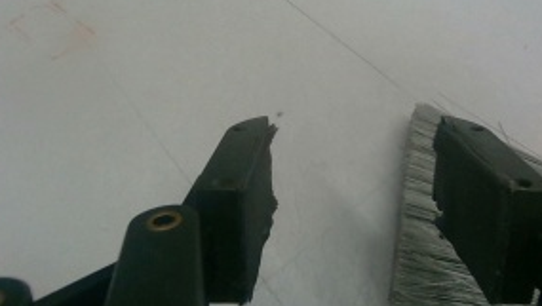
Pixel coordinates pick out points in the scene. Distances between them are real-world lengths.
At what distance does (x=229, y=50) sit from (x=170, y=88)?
0.032 m

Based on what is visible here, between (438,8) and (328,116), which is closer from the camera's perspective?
(328,116)

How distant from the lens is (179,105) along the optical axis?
0.182m

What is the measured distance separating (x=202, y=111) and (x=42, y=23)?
108mm

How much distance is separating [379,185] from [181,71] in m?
0.103

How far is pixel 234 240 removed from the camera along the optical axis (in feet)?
0.243

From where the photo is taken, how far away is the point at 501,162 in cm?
7.3

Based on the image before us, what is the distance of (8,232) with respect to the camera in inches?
6.34

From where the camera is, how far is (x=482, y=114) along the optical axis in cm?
16.0

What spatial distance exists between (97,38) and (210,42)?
2.23 inches

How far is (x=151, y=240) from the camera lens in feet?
0.219

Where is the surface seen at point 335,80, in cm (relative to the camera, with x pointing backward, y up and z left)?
(-17.8, 3.2, -2.9)

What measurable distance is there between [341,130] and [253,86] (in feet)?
0.145

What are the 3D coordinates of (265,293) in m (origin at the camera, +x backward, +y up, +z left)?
(-0.137, -0.045, 0.001)

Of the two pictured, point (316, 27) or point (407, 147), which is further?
point (316, 27)

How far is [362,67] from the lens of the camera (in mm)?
180

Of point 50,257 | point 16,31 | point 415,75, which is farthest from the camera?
point 16,31

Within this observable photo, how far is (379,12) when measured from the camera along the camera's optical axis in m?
0.197

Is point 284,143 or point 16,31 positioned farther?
point 16,31

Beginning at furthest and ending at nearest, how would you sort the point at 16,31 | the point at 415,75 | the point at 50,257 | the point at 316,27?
1. the point at 16,31
2. the point at 316,27
3. the point at 415,75
4. the point at 50,257

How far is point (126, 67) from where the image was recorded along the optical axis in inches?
7.77

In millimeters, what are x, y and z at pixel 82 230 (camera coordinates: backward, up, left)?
(-157, -27, 66)

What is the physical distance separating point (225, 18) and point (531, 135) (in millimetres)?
150
